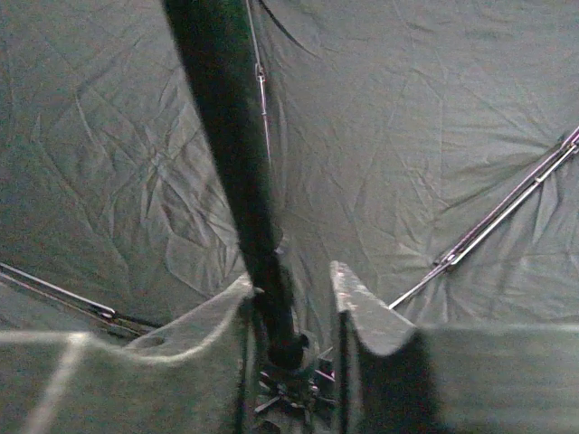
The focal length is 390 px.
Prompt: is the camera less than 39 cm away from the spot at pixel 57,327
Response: yes

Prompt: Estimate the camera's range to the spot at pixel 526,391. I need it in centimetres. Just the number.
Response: 2.9

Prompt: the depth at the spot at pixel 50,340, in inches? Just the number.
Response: 1.4

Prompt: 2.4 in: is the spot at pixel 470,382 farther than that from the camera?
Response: no

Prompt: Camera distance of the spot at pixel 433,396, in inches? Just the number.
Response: 1.2

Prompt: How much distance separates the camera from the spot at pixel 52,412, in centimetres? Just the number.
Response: 3.2

